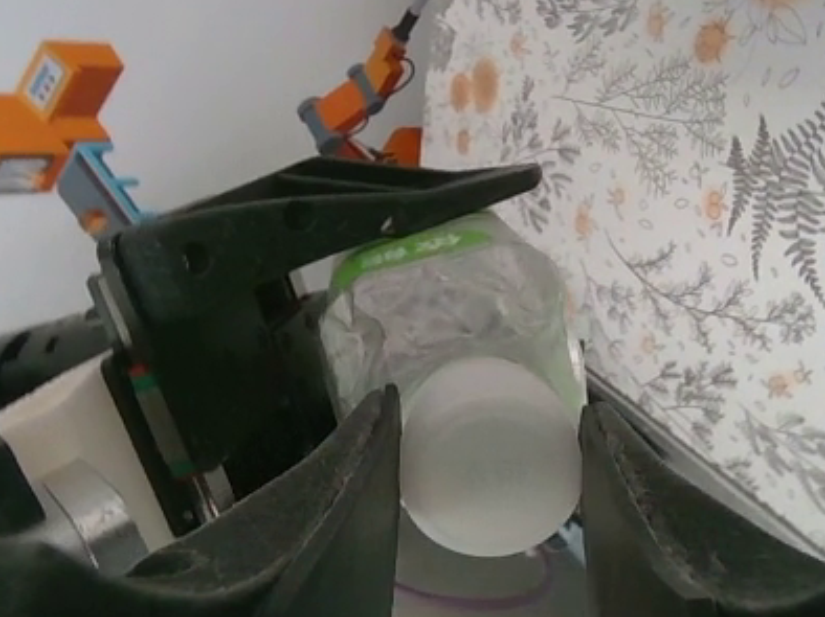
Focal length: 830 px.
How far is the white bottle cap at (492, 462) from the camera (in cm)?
14.5
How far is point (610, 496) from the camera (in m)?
0.108
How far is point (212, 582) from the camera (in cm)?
6.6
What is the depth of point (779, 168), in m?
0.382
